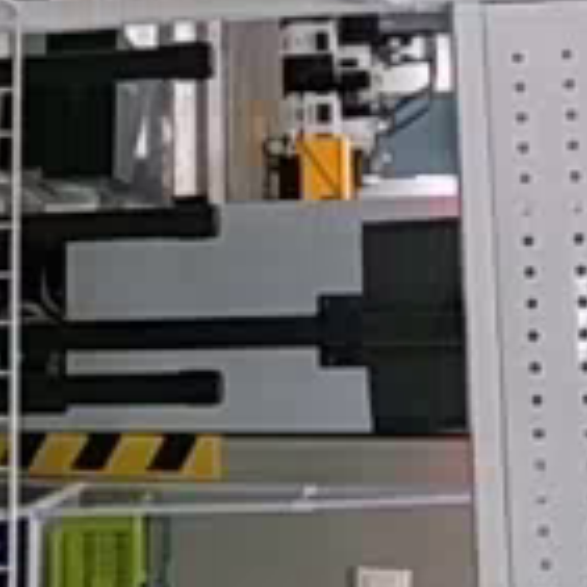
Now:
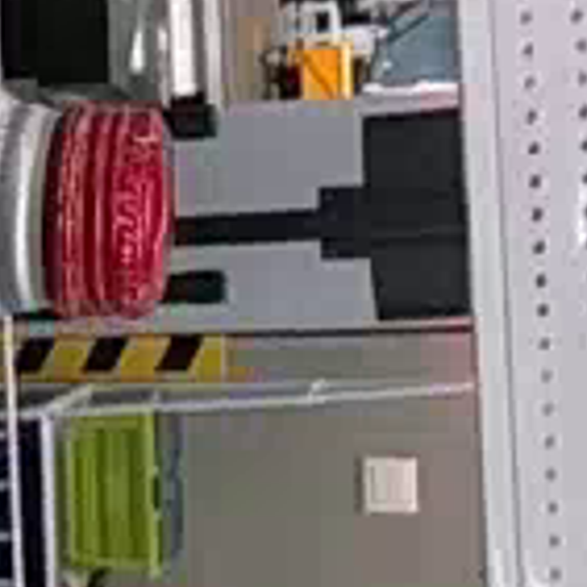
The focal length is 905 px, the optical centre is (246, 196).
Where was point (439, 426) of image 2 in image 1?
[433, 538]
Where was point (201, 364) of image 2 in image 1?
[194, 464]
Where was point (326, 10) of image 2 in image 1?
[328, 102]
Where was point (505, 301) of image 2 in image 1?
[502, 419]
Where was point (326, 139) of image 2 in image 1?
[325, 245]
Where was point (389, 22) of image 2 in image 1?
[389, 115]
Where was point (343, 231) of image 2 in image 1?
[341, 338]
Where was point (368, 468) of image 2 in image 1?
[360, 579]
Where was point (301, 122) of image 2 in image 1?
[301, 227]
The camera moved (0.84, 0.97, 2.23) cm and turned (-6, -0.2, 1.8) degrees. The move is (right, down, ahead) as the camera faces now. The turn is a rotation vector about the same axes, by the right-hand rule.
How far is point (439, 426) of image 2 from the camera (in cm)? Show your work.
Match in image 1: (433, 538)
Lens distortion: small
Without the rotation = (433, 538) rotated by (6, 0.2, -1.8) degrees = (439, 428)
Shift in y = 428 − 426 = 2 px, too small to triangulate
Depth ≈ 201.9 cm
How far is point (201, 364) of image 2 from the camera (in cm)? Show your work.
Match in image 1: (194, 464)
Lens distortion: small
Without the rotation = (194, 464) rotated by (6, 0.2, -1.8) degrees = (205, 365)
Shift in x = 205 − 201 = 4 px, too small to triangulate
Depth ≈ 209.2 cm
